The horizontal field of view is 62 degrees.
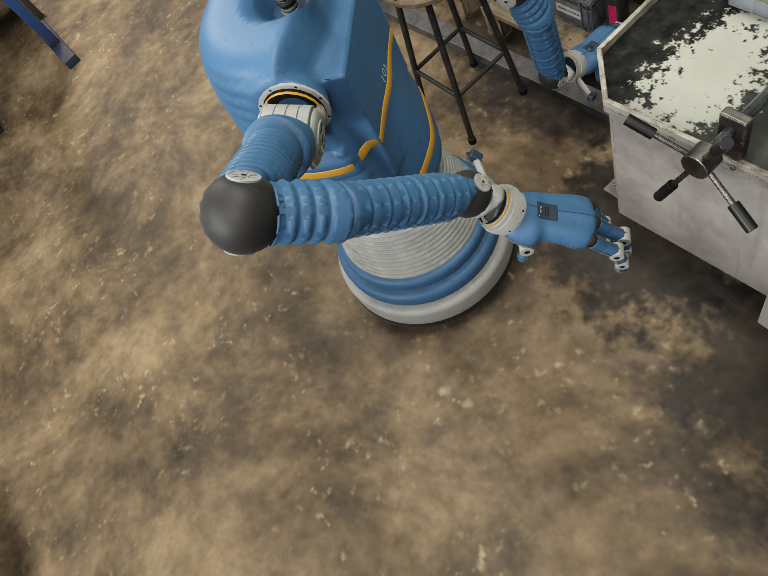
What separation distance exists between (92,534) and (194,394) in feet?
1.904

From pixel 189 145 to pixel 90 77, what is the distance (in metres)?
1.026

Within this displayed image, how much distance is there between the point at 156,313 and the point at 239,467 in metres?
0.789

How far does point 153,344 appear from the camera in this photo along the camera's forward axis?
249.5cm

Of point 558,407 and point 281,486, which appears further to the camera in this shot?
point 281,486

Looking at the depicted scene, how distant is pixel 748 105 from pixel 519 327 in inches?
36.68

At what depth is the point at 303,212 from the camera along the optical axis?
33.22 inches

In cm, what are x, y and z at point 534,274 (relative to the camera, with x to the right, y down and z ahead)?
(48.4, -4.3, 204.9)

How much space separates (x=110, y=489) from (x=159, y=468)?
0.209 meters

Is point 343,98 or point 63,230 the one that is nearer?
point 343,98

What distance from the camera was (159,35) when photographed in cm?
342.7

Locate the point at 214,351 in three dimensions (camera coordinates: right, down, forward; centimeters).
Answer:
(-63.2, 23.7, 237.4)

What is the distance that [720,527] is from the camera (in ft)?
5.177

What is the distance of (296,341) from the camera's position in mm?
2263

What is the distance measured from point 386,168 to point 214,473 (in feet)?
4.121

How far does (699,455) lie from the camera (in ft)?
5.452

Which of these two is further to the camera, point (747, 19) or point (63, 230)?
point (63, 230)

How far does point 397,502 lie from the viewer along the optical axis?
188.9 centimetres

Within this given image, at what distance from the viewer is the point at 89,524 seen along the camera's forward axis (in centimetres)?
224.0

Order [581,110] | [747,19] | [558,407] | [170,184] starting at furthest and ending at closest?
[170,184]
[581,110]
[558,407]
[747,19]

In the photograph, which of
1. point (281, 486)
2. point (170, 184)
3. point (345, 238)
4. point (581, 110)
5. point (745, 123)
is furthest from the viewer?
point (170, 184)

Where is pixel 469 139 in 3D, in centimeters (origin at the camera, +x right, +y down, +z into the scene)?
(31.5, -54.7, 234.6)

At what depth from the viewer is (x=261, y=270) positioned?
2462 millimetres
